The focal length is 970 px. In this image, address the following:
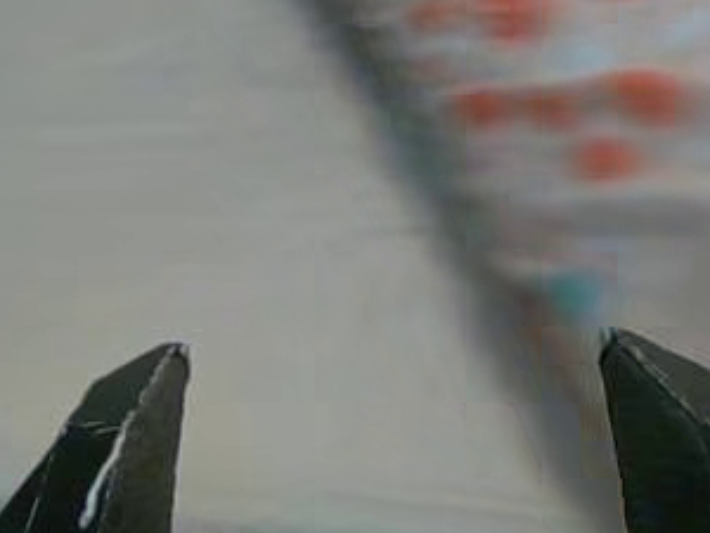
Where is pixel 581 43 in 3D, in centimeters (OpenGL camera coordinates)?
(9.2, 9.1, -38.9)

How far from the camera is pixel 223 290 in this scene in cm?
43.6

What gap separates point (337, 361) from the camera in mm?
412

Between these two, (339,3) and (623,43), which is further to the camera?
(339,3)

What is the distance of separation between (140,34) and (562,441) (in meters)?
0.347

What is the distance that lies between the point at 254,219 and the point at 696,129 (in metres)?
0.213

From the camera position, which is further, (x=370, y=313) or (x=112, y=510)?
(x=370, y=313)

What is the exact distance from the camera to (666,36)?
1.210ft

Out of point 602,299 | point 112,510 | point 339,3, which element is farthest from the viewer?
point 339,3

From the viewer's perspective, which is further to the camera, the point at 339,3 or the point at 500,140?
the point at 339,3

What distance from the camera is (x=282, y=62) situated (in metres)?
0.548

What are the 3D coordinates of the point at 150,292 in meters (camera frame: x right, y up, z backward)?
(-0.093, -0.012, -0.435)

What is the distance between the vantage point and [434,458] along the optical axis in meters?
0.383

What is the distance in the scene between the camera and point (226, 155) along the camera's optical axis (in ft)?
1.627

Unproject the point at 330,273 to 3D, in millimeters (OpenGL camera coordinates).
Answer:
(-12, -3, -443)

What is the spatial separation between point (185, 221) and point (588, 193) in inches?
7.81

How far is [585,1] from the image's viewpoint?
0.399 m

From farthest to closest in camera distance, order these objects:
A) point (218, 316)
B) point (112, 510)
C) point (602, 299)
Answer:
point (218, 316) → point (602, 299) → point (112, 510)

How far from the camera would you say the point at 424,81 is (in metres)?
0.451

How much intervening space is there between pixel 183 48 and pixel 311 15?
82 millimetres

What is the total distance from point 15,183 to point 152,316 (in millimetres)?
118

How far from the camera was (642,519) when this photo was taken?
0.100 metres

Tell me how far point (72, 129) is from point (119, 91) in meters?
0.039
